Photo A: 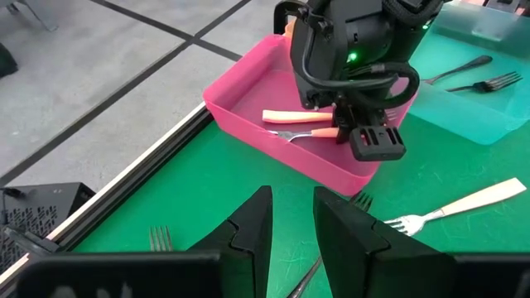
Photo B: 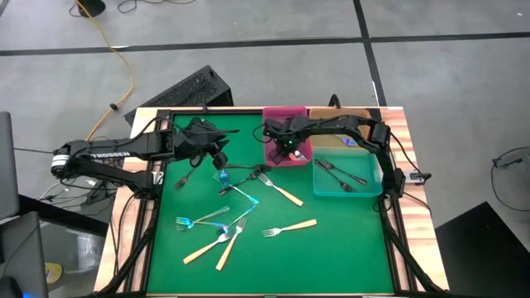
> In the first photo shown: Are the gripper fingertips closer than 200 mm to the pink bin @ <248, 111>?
Nope
